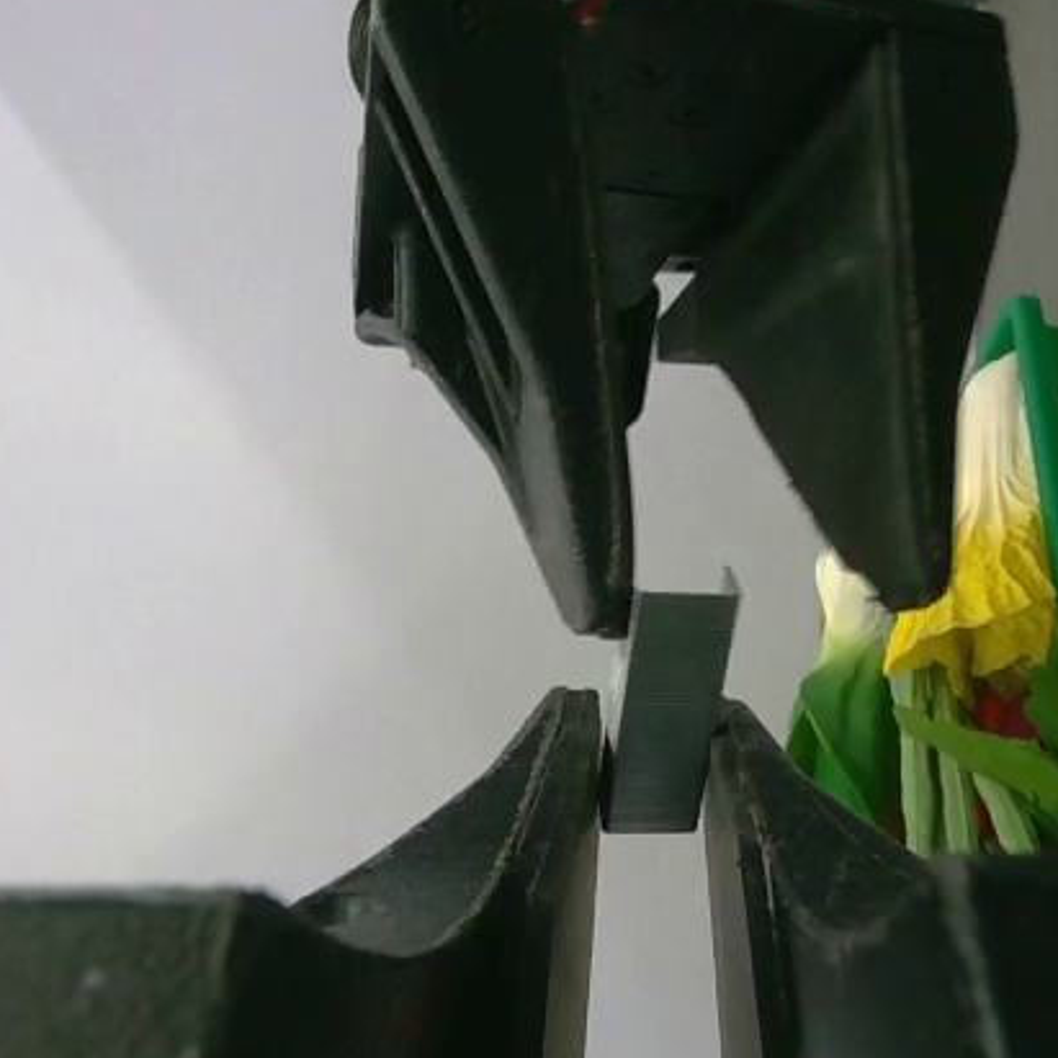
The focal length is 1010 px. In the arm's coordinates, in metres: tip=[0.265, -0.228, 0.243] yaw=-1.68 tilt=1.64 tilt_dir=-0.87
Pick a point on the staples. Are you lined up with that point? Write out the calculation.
Staples: at (673, 678)
Going straight down, the gripper lands: right of the image
Error right in the image ~ 0.012 m (as if seen from straight overhead; perspective puts the point's pixel left of the landing spot)
Error up in the image ~ -0.028 m
Image right, in the arm's axes = (cos(yaw), sin(yaw)) = (cos(-1.68), sin(-1.68)) = (-0.109, -0.994)
Image up, in the arm's axes = (-sin(yaw), cos(yaw)) = (0.994, -0.109)
Move = error right * image right + error up * image up = 0.012 * (-0.109, -0.994) + (-0.028) * (0.994, -0.109) = (-0.029, -0.009) m
Goal = tip + move = (0.265, -0.228) + (-0.029, -0.009) = (0.236, -0.237) m
Length of the move = sqrt((-0.029)**2 + (-0.009)**2) = 0.030 m
Lined up (within 0.02 m)? 0.030 >= 0.02, so no
